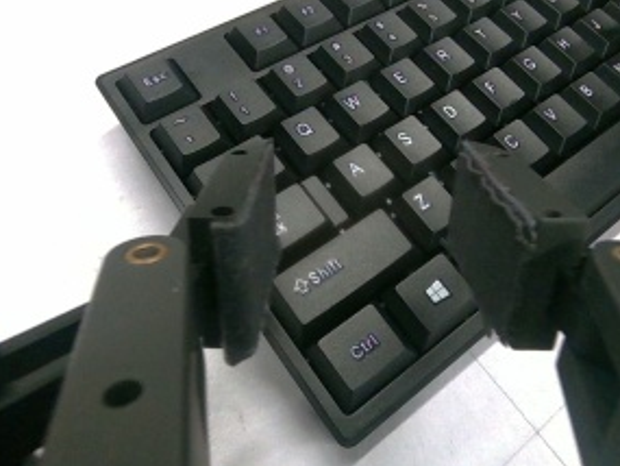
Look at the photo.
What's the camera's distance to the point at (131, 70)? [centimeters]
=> 14.2cm
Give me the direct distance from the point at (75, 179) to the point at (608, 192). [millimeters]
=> 163mm
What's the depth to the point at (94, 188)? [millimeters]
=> 149mm
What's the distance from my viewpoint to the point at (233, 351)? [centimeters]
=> 8.4cm
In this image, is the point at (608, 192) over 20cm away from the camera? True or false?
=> False
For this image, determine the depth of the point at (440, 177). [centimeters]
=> 13.6cm
